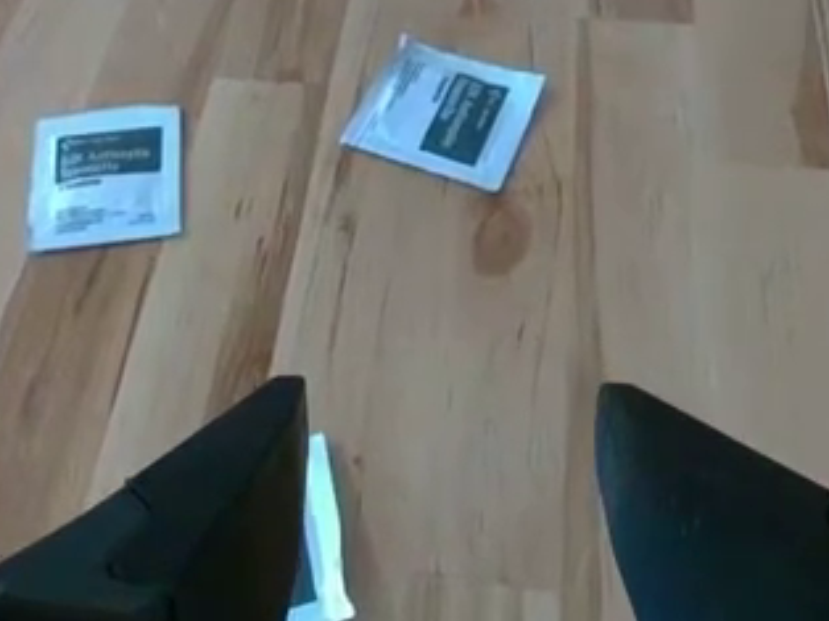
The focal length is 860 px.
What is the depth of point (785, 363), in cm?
25.2
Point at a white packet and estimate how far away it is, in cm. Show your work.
Location: (109, 151)
Edge pixels: (32, 184), (179, 171)
Apparent span = √((179 - 32)² + (184 - 171)²) = 148 px
Physical span ≈ 5.1 cm
Depth = focal length · physical span / apparent span = 860 · 5.1 / 148 = 29.6 cm
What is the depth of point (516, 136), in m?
0.298
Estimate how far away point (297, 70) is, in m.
0.318
